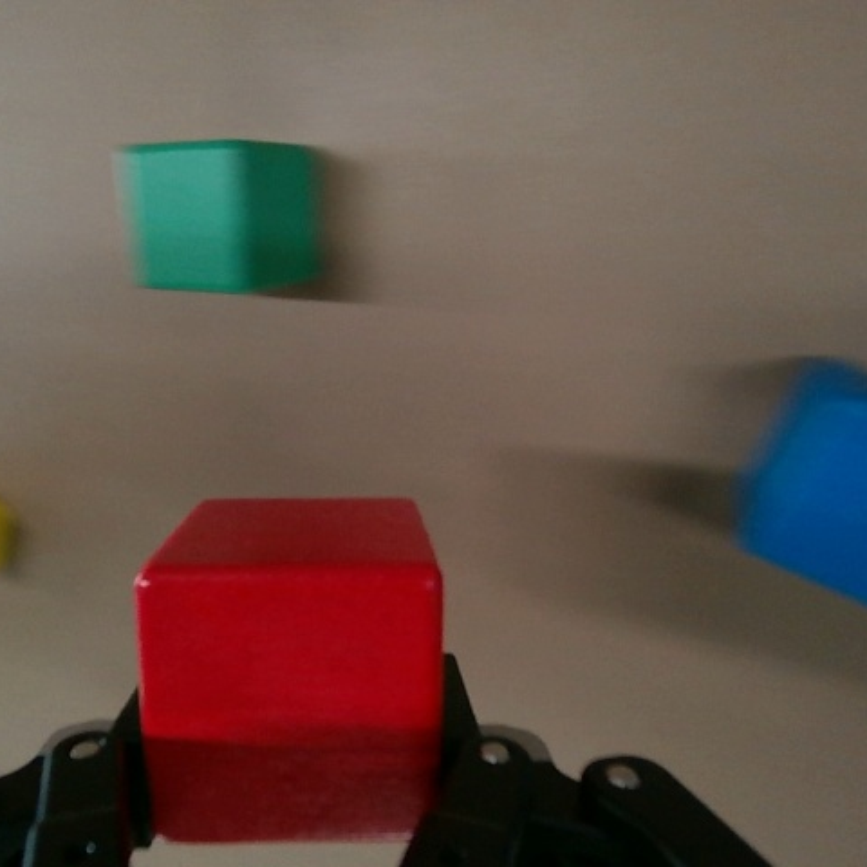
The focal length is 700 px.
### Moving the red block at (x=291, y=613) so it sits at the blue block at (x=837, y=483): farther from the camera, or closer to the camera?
farther

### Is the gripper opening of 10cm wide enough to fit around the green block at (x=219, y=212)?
yes

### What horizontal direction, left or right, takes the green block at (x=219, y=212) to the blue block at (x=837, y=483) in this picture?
right

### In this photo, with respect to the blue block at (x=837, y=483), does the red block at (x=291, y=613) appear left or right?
left

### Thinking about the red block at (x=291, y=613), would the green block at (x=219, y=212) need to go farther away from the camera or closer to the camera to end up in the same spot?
closer

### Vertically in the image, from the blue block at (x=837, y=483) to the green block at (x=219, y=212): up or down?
up

